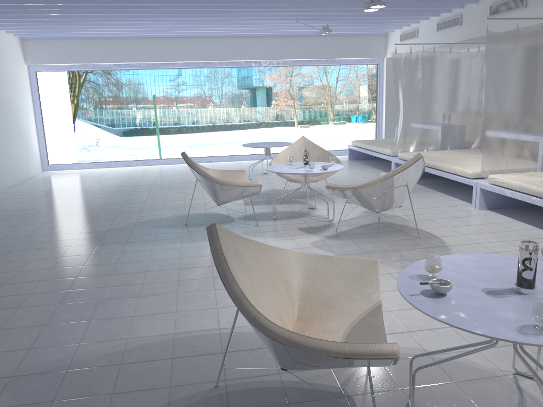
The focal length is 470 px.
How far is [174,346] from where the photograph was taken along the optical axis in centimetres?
247

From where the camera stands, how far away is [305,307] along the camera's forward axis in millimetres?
2200

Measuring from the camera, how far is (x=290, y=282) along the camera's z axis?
224cm

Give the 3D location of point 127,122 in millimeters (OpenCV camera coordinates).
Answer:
(-3324, -1879, 10856)

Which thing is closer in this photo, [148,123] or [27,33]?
[27,33]

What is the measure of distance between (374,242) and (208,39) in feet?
21.2

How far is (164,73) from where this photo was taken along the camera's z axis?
10.8 m

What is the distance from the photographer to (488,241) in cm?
403

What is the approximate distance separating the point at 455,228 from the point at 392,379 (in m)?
2.66

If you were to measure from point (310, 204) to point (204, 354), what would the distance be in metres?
3.42

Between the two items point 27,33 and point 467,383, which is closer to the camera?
point 467,383

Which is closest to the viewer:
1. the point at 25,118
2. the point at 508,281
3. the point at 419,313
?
the point at 508,281

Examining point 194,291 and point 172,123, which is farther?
point 172,123

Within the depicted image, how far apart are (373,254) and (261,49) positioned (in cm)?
657

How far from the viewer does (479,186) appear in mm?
5062

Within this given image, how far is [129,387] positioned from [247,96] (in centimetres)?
965

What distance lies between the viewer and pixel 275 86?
442 inches

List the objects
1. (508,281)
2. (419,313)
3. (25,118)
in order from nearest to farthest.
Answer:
(508,281) < (419,313) < (25,118)

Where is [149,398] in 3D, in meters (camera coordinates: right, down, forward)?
(-0.53, 0.85, 2.04)

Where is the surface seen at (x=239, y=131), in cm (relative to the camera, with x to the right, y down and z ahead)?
(-77, -174, 1131)

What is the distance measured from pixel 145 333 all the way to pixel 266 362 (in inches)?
29.7

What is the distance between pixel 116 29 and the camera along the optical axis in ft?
26.6

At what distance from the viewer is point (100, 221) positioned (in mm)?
5154
